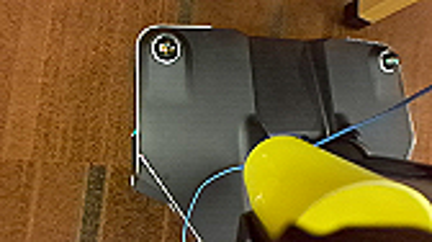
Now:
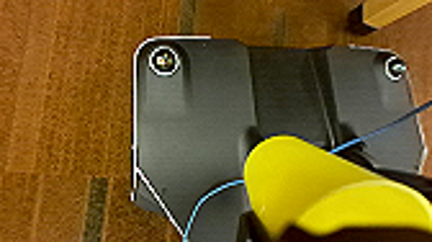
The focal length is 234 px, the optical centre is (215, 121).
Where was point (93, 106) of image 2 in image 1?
[91, 94]
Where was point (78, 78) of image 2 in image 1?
[75, 65]
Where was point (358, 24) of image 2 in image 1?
[353, 18]
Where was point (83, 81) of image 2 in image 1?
[80, 68]
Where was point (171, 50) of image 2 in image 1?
[173, 37]
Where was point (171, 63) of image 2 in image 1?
[173, 50]
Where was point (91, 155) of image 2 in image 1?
[88, 143]
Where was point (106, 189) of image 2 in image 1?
[104, 176]
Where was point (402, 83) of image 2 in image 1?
[395, 76]
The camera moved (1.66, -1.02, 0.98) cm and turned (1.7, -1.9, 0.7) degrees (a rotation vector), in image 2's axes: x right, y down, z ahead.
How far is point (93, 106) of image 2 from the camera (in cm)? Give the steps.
Same point in image 1: (91, 94)
Lens distortion: small
Corrected for the turn = (91, 94) rotated by (-1.7, 1.9, -0.7) degrees = (101, 103)
Parallax in x = 101 - 93 = 8 px, too small to triangulate
Depth ~ 66.6 cm
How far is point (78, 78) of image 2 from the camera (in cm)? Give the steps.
Same point in image 1: (75, 65)
Lens distortion: small
Corrected for the turn = (75, 65) rotated by (-1.7, 1.9, -0.7) degrees = (86, 75)
Parallax in x = 86 - 78 = 8 px, too small to triangulate
Depth ~ 66.2 cm
